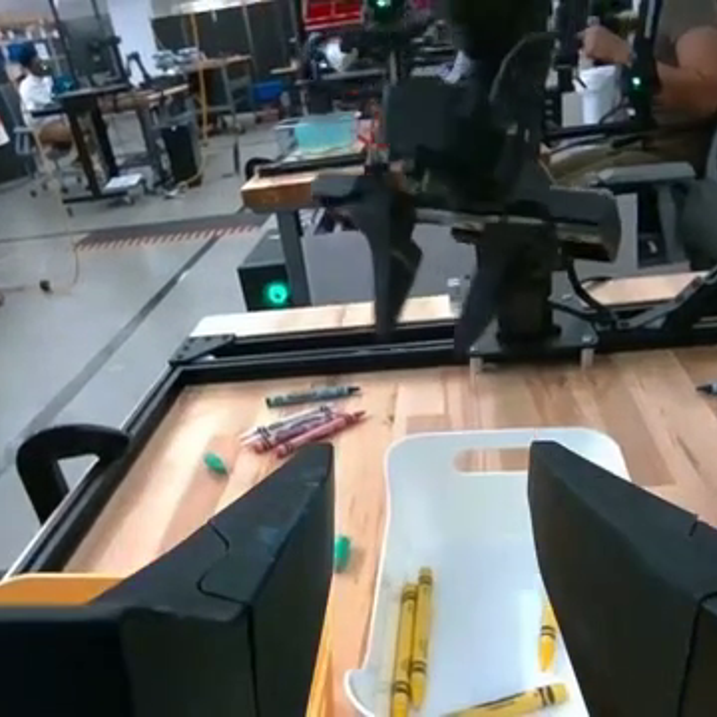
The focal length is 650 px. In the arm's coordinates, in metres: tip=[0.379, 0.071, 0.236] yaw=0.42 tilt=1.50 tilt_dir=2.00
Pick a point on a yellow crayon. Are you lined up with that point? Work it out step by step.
Yellow crayon: pixel (425, 574)
Where the gripper would land, going straight down: below the image
Offset right in the image ≈ -0.014 m
Offset up in the image ≈ 0.224 m
Image right, in the arm's axes = (cos(yaw), sin(yaw)) = (cos(0.42), sin(0.42)) = (0.913, 0.408)
Image up, in the arm's axes = (-sin(yaw), cos(yaw)) = (-0.408, 0.913)
Move = offset right × image right + offset up × image up = -0.014 × (0.913, 0.408) + 0.224 × (-0.408, 0.913) = (-0.104, 0.199) m
Target = tip + move = (0.379, 0.071) + (-0.104, 0.199) = (0.275, 0.270) m
Length of the move = √((-0.104)² + 0.199²) = 0.225 m
Lined up (within 0.02 m)? 0.225 ≥ 0.02, so no
